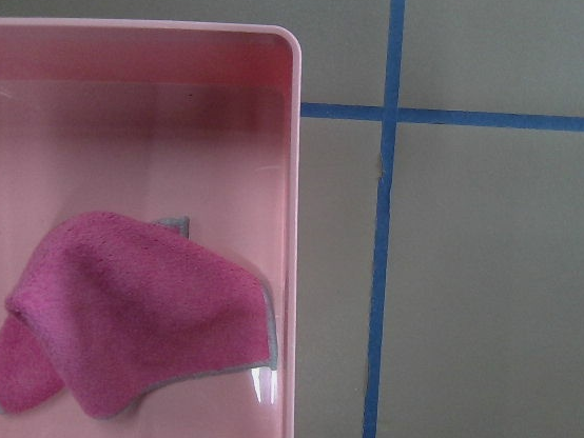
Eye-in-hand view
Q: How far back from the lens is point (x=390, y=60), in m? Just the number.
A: 0.347
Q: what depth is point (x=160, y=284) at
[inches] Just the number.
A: 12.8
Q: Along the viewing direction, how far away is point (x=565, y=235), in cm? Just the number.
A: 35.5
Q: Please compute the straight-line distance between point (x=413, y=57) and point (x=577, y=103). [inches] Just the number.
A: 4.9
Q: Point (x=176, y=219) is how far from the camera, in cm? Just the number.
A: 35.2
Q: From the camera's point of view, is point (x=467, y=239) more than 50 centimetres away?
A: No.
